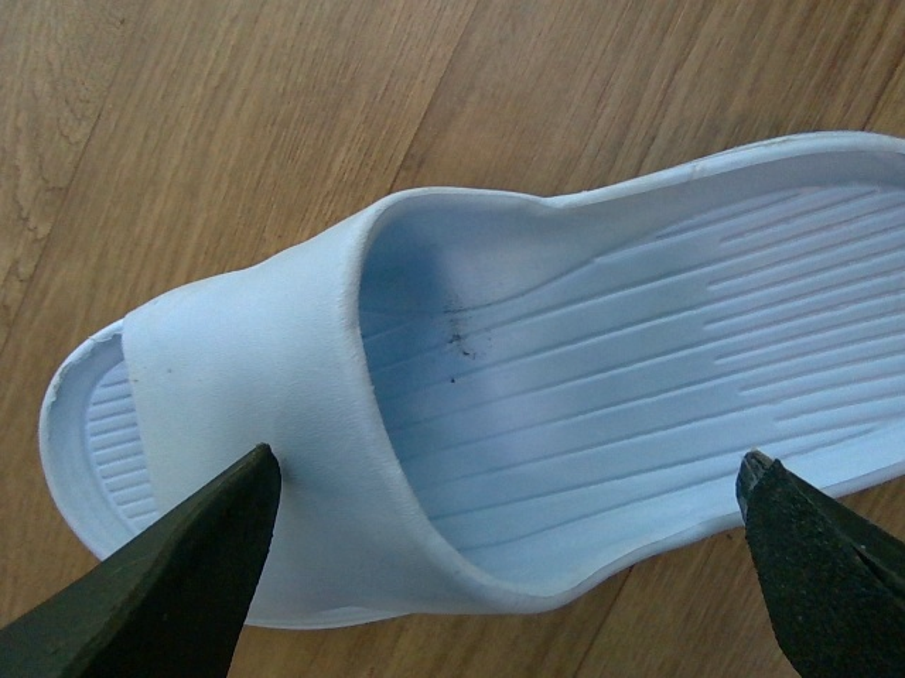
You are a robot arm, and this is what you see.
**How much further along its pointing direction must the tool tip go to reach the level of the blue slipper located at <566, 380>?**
around 1.5 in

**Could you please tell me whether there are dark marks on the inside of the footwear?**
Yes, there are some dark marks on the inside.

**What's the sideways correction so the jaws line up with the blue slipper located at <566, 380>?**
0.8 in right

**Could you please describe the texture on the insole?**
Long, parallel grooves

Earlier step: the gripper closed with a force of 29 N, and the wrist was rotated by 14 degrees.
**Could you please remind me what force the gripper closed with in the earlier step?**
The gripper closed with a force of 29 N.

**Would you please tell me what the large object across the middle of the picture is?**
It is a pale blue or white slide slipper.

